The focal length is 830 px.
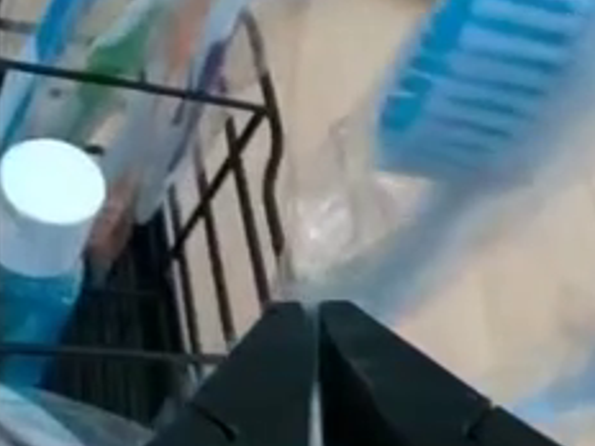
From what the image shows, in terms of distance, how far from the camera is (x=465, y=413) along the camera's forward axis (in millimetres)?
74

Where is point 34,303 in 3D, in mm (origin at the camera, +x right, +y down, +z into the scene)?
(-61, 19, 188)

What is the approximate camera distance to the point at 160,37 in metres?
0.188

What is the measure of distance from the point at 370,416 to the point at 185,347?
20.4 centimetres

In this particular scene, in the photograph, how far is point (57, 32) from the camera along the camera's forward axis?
0.663 feet

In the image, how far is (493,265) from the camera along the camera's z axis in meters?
0.384

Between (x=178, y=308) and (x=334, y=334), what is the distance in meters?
0.194

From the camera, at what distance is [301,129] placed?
14.89 inches

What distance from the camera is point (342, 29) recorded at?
1.459 feet

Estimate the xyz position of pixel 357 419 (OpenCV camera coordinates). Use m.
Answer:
(0.006, 0.020, 0.084)

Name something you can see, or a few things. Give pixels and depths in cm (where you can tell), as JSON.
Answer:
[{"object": "blue-and-white toothbrush", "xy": [509, 49]}, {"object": "white-capped tube", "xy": [47, 214], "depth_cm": 16.9}, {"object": "basket", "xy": [98, 290]}]

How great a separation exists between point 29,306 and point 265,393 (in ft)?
0.417

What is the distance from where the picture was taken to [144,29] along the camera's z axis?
18.8cm

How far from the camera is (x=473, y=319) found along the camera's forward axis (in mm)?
356
